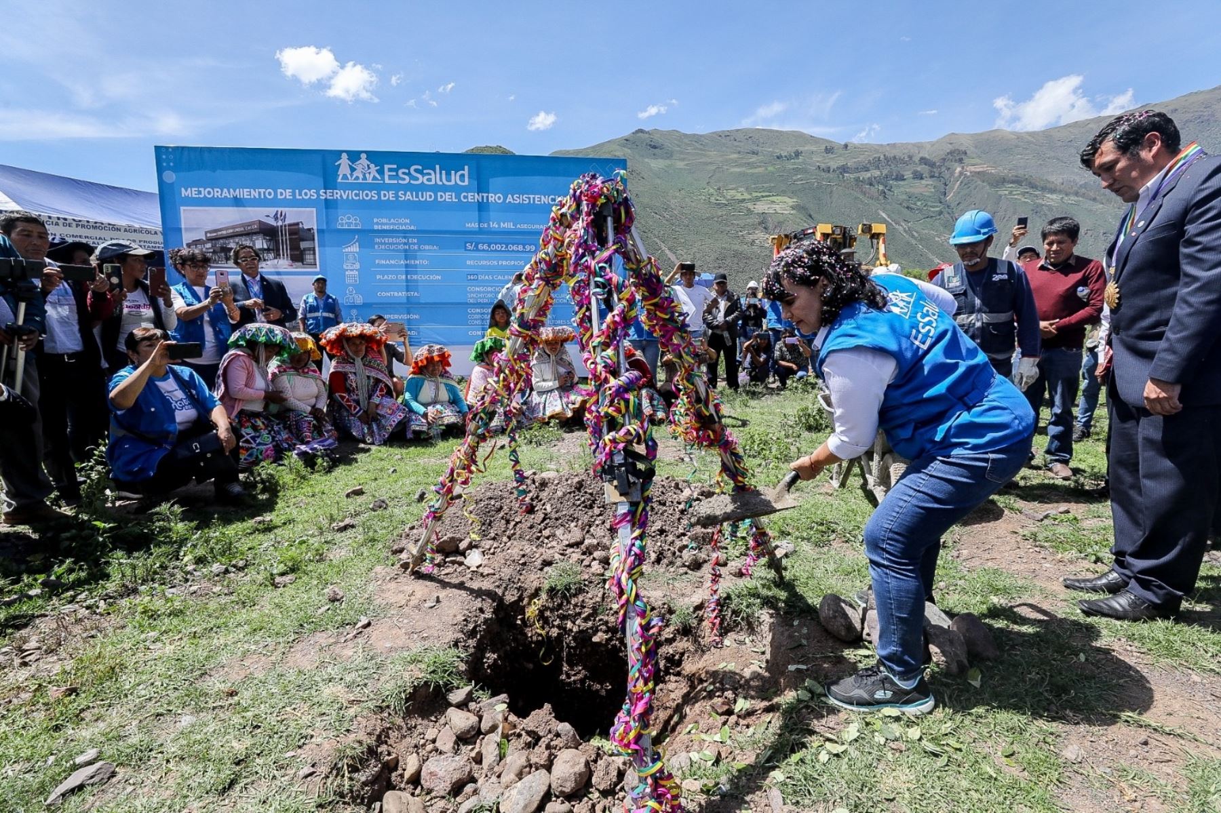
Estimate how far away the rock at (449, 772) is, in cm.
234.2
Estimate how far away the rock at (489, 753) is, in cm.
247.1
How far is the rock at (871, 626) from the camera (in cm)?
275.6
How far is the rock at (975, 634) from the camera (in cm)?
265.6
